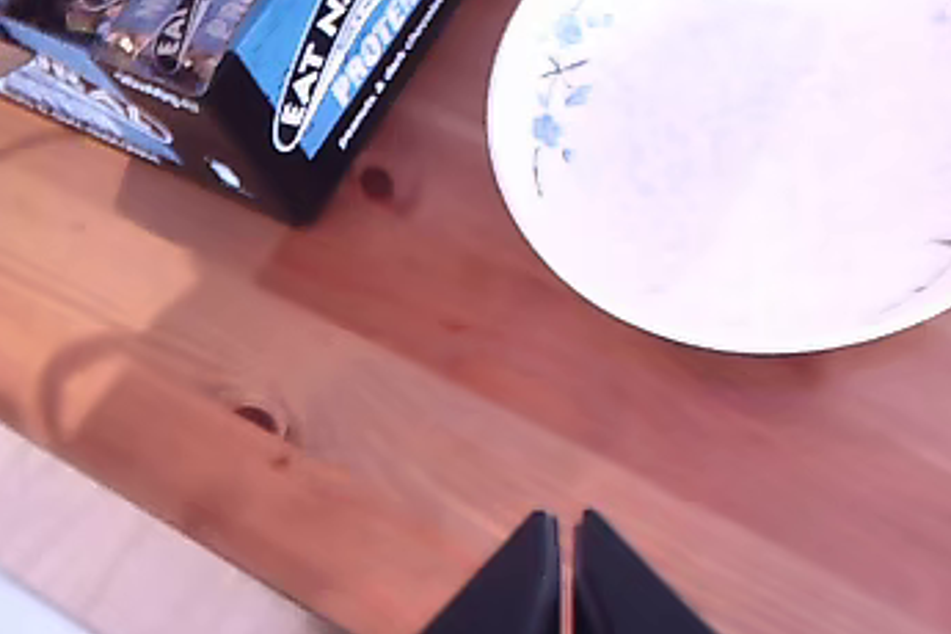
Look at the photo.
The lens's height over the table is 37.6 cm.
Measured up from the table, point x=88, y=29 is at 2.2 cm.
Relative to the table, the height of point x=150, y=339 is 0.0 cm.
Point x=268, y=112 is 6.3 cm above the table.
